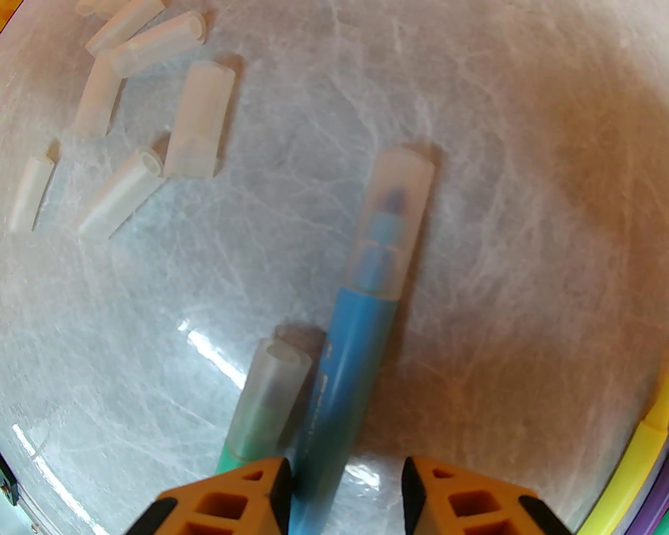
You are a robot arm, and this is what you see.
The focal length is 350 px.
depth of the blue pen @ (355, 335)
Approx. 86 millimetres

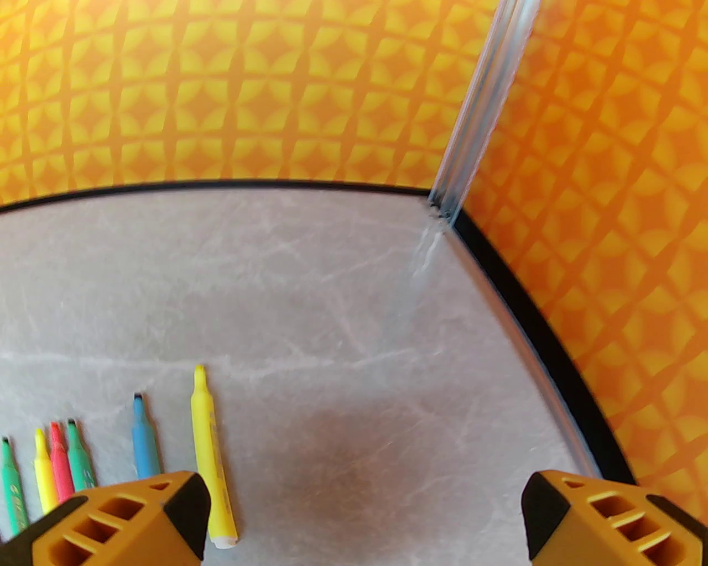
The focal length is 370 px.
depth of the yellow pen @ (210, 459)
Approx. 183 millimetres

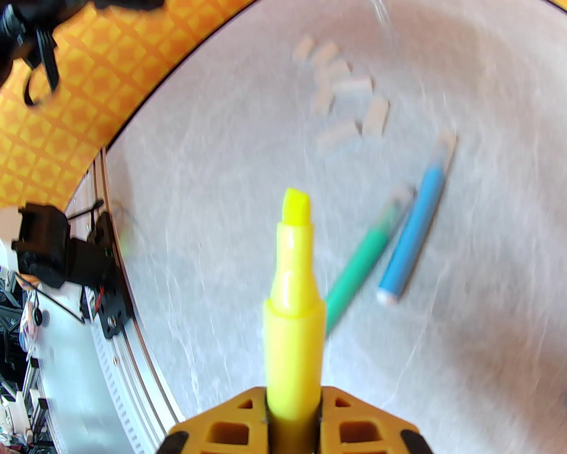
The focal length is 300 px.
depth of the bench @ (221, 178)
Approx. 292 millimetres

